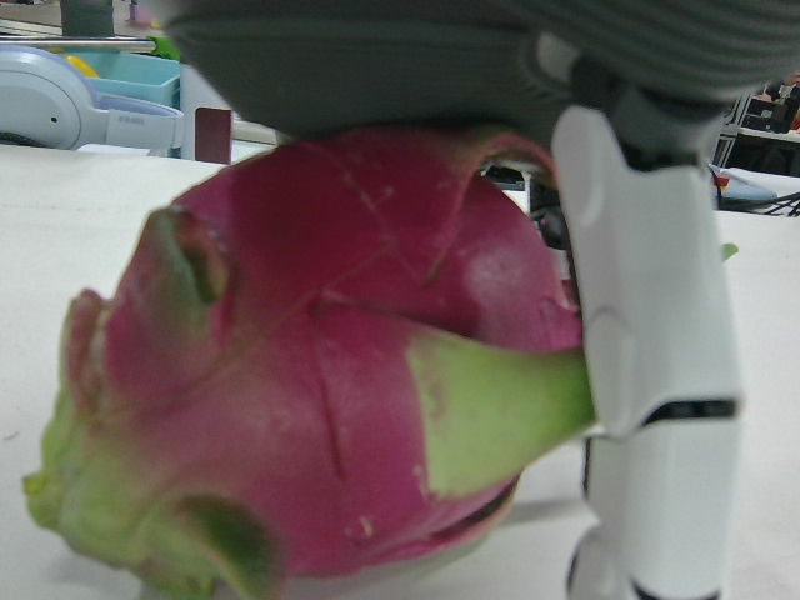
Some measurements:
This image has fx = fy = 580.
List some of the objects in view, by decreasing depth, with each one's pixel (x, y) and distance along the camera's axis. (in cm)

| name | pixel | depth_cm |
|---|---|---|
| light blue plastic basket | [155, 79] | 79.2 |
| white headphones | [45, 100] | 41.0 |

